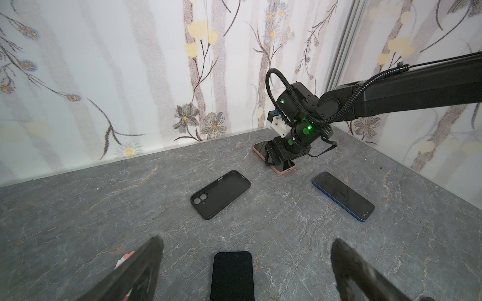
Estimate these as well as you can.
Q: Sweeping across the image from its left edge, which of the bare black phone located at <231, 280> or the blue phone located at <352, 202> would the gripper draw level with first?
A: the bare black phone
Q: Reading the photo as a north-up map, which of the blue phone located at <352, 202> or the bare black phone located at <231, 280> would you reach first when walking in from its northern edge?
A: the blue phone
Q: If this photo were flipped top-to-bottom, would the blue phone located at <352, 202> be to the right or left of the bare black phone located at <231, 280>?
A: right
